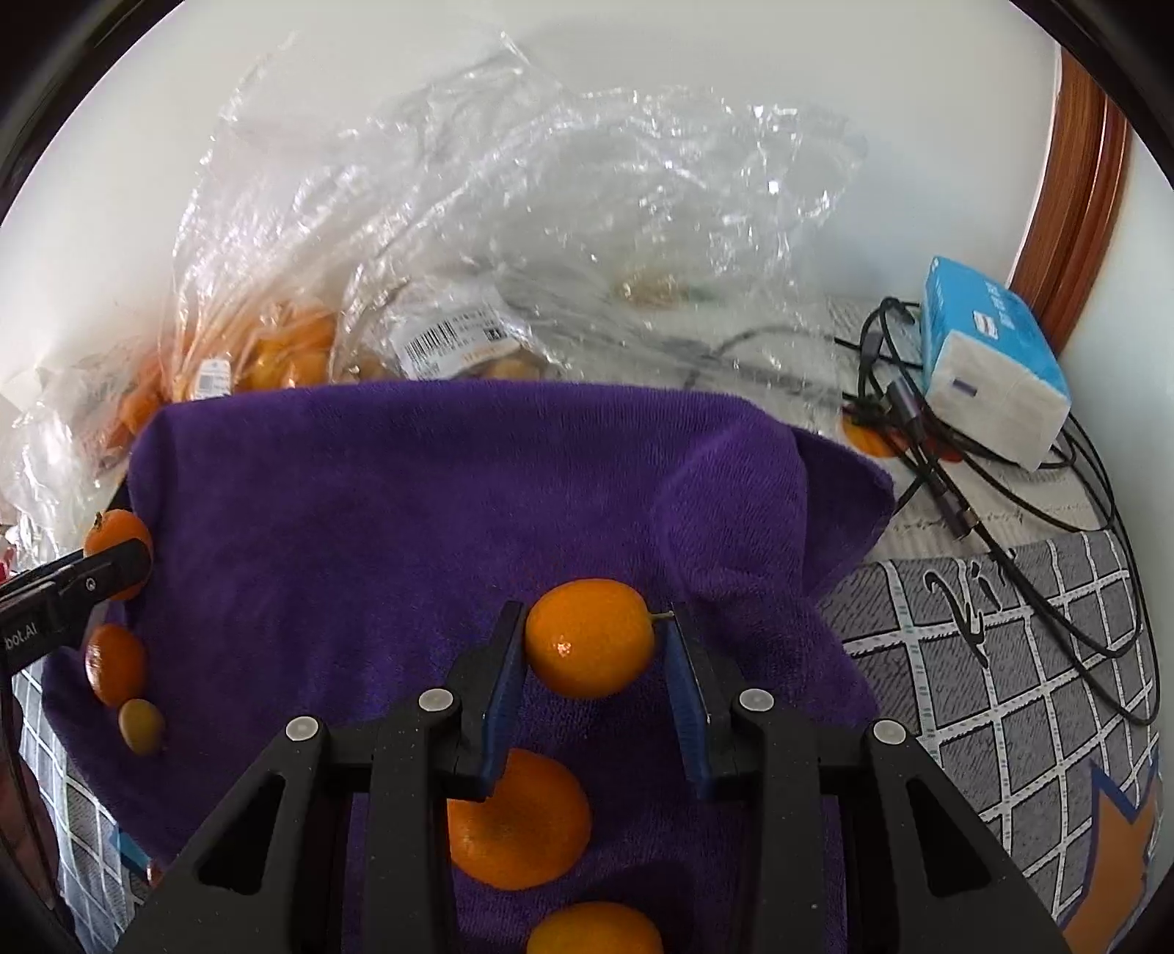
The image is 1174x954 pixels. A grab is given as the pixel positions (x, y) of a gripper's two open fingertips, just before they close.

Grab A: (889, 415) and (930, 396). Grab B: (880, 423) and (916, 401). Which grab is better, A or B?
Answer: B

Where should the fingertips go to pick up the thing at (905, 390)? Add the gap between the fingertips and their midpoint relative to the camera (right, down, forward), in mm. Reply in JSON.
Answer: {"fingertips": [[883, 421], [925, 415]], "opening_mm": 32, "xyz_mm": [150, -40, 180]}

